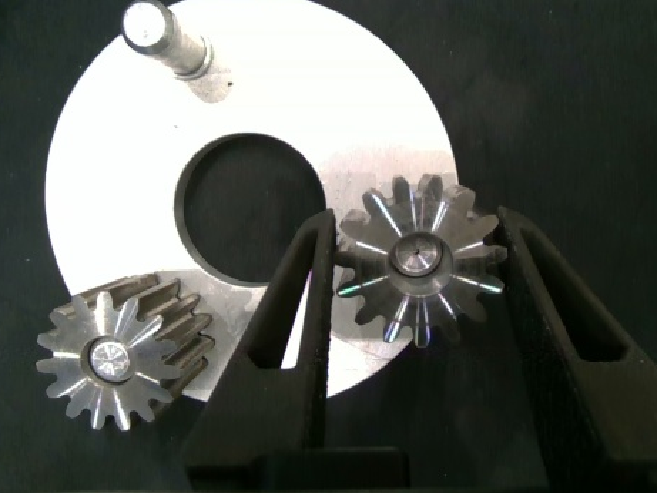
Prompt: depth of pixel (271, 260)
(in cm)
Response: 16.2 cm.

Prompt: What's the depth of pixel (40, 34) in this frame? (in cm)
Response: 16.3 cm.

Prompt: Pixel (404, 460) and pixel (579, 311): which of them is farther from the lens?
Response: Pixel (579, 311).

